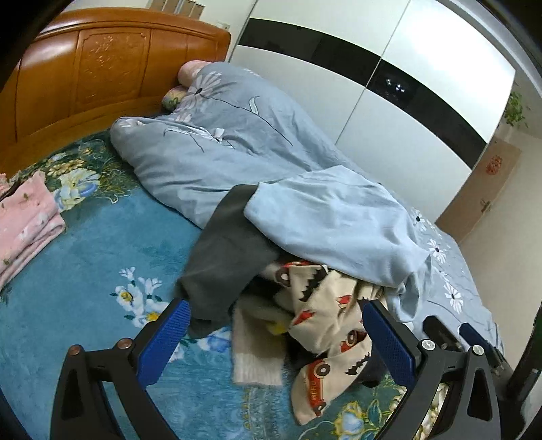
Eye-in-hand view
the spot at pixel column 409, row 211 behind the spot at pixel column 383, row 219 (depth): 74.9 cm
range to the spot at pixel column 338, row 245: 26.0 cm
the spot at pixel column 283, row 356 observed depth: 31.5 cm
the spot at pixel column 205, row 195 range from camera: 49.0 cm
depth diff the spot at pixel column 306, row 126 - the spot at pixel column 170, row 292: 48.3 cm
